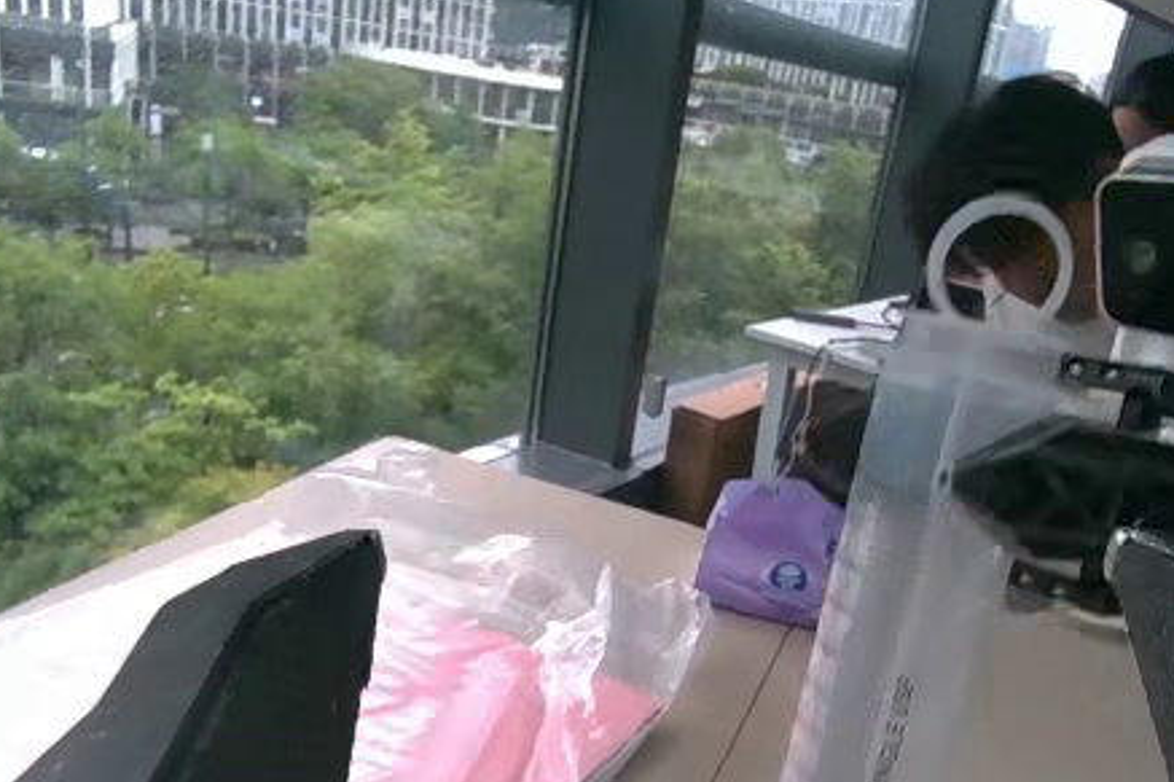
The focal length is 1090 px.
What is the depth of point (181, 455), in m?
1.08
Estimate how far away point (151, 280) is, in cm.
100.4
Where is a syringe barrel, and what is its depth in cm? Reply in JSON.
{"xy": [922, 576], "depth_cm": 21.3}
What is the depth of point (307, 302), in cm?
113.0
